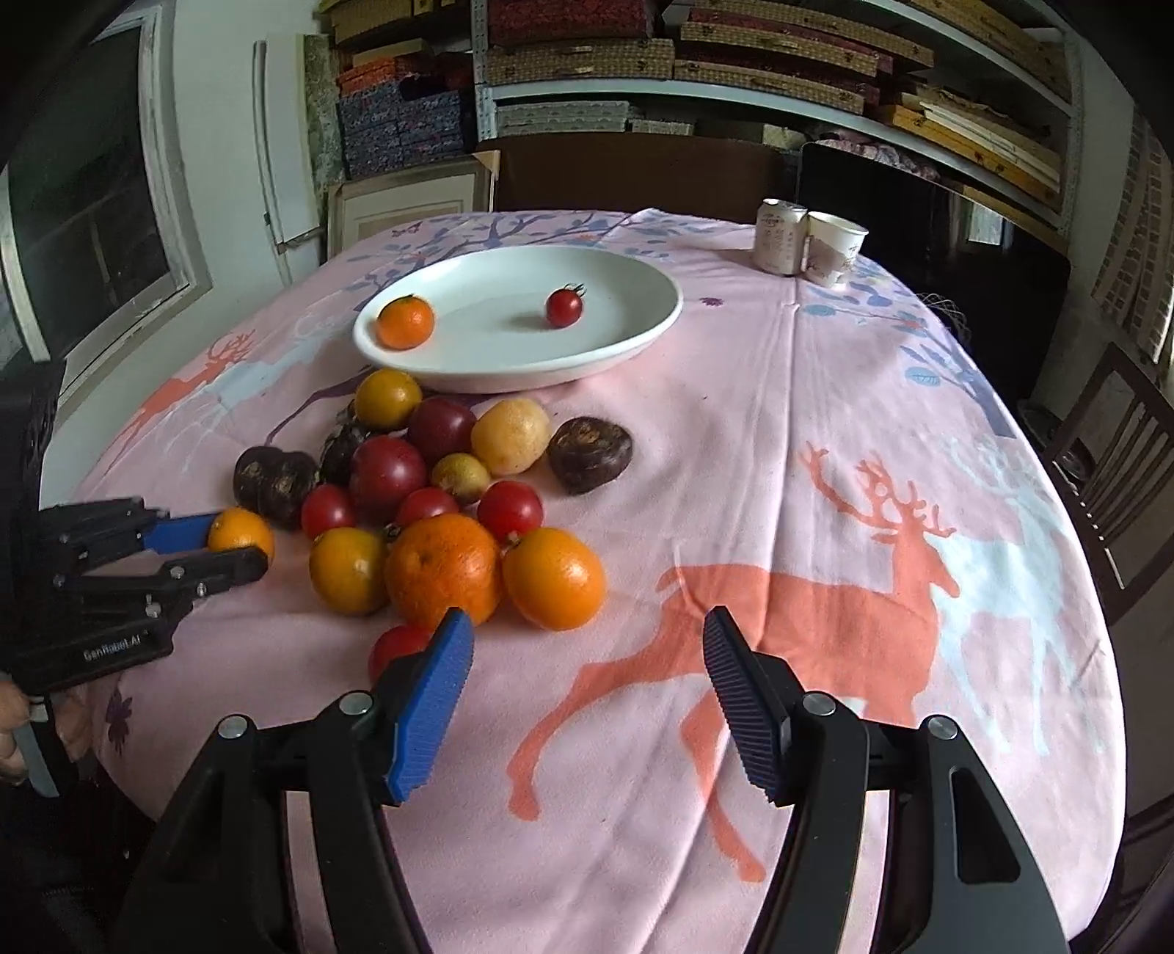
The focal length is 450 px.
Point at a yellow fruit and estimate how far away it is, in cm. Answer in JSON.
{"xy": [511, 435], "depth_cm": 20.9}
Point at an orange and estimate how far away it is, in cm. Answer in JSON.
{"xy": [442, 561], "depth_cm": 15.0}
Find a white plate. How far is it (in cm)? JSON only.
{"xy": [491, 343], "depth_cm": 32.2}
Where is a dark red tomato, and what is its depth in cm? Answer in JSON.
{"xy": [328, 508], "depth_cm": 18.9}
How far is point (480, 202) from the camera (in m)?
1.108
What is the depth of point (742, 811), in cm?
11.6
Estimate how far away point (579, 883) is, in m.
0.099
